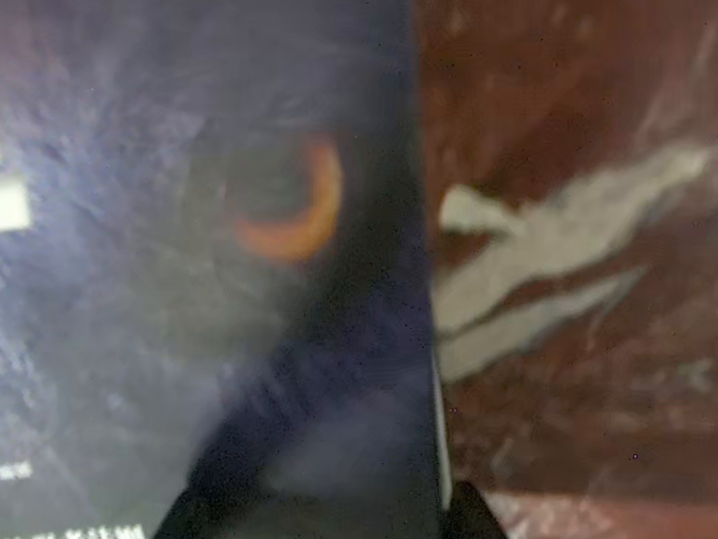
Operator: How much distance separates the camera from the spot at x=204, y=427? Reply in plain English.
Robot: The spot at x=204, y=427 sits 9.2 cm from the camera.
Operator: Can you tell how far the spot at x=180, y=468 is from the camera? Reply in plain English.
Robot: In this image, the depth of the spot at x=180, y=468 is roughly 9.6 cm.
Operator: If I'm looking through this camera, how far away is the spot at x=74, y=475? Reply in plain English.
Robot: The depth at the spot at x=74, y=475 is 9.8 cm.
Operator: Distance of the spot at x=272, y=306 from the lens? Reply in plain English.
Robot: Looking through the camera, the spot at x=272, y=306 is about 8.2 cm away.
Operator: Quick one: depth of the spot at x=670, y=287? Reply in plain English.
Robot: From where the picture was taken, the spot at x=670, y=287 is about 8.5 cm away.
